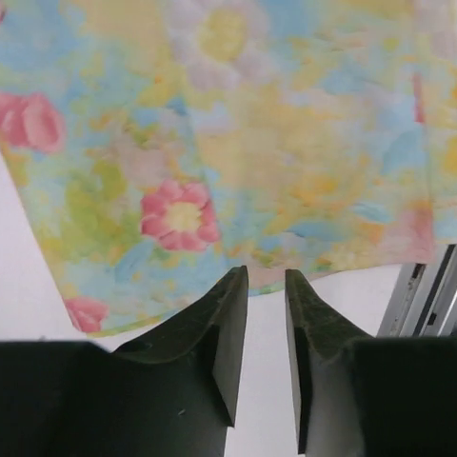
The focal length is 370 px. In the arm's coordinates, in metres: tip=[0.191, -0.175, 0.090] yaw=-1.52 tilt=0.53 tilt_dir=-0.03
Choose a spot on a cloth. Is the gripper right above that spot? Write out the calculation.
Cloth: pixel (185, 140)
Spot straight below the gripper: (264, 215)
Offset right in the picture ≈ -0.041 m
Offset up in the picture ≈ 0.045 m
Picture right, in the arm's axes = (cos(yaw), sin(yaw)) = (cos(-1.52), sin(-1.52)) = (0.051, -0.999)
Picture up, in the arm's axes = (-sin(yaw), cos(yaw)) = (0.999, 0.051)
Move = offset right * picture right + offset up * picture up = -0.041 * (0.051, -0.999) + 0.045 * (0.999, 0.051) = (0.043, 0.043) m
Target = tip + move = (0.191, -0.175) + (0.043, 0.043) = (0.234, -0.132) m
Length of the move = sqrt(0.043^2 + 0.043^2) = 0.061 m
Lined up (within 0.02 m)? 0.061 >= 0.02, so no
